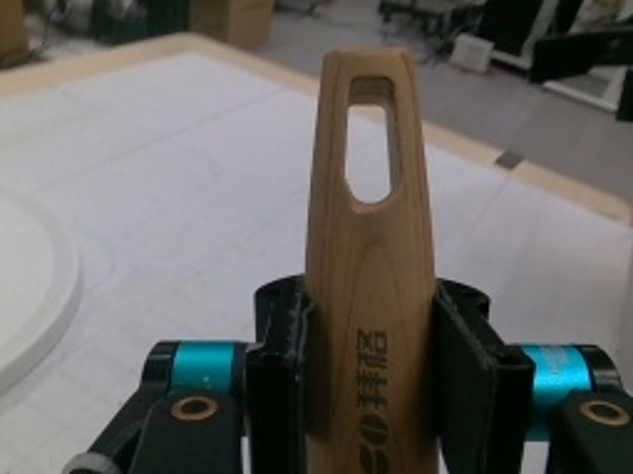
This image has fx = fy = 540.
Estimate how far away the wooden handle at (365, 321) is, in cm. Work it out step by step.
Physical size ≈ 1.7 cm
Edge pixels: (314, 321), (430, 321)
Size in the image = 430 - 314 = 116 px
Depth = focal length × physical size / size in the image = 540 × 1.7 / 116 = 7.9 cm
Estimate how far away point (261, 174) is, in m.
0.42
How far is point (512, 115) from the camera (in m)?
2.54
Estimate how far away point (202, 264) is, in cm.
32.6
